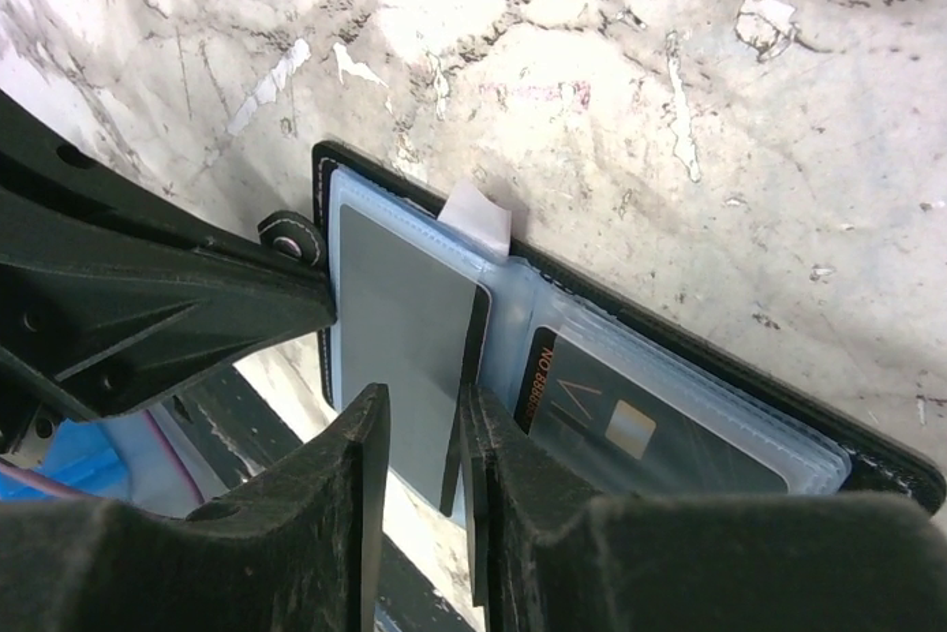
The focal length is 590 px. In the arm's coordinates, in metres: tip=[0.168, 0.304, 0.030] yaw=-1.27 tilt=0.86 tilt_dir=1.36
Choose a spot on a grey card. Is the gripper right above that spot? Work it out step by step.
Grey card: pixel (396, 313)
Spot straight below the gripper: (447, 384)
Offset right in the image ≈ -0.020 m
Offset up in the image ≈ 0.014 m
Image right, in the arm's axes = (cos(yaw), sin(yaw)) = (cos(-1.27), sin(-1.27)) = (0.296, -0.955)
Image up, in the arm's axes = (-sin(yaw), cos(yaw)) = (0.955, 0.296)
Move = offset right × image right + offset up × image up = -0.020 × (0.296, -0.955) + 0.014 × (0.955, 0.296) = (0.007, 0.023) m
Goal = tip + move = (0.168, 0.304) + (0.007, 0.023) = (0.175, 0.327) m
Distance to move = √(0.007² + 0.023²) = 0.024 m
Lined up (within 0.02 m)? 0.024 ≥ 0.02, so no
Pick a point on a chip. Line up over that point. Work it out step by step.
Chip: pixel (647, 429)
Spot straight below the gripper: (447, 384)
Offset right in the image ≈ 0.054 m
Offset up in the image ≈ 0.015 m (measured in the arm's xy plane; from this camera angle, the point appears below the landing spot)
Image right, in the arm's axes = (cos(yaw), sin(yaw)) = (cos(-1.27), sin(-1.27)) = (0.296, -0.955)
Image up, in the arm's axes = (-sin(yaw), cos(yaw)) = (0.955, 0.296)
Move = offset right × image right + offset up × image up = 0.054 × (0.296, -0.955) + 0.015 × (0.955, 0.296) = (0.030, -0.047) m
Goal = tip + move = (0.168, 0.304) + (0.030, -0.047) = (0.198, 0.257) m
Distance to move = √(0.030² + (-0.047)²) = 0.056 m
Lined up already (within 0.02 m)? 0.056 ≥ 0.02, so no
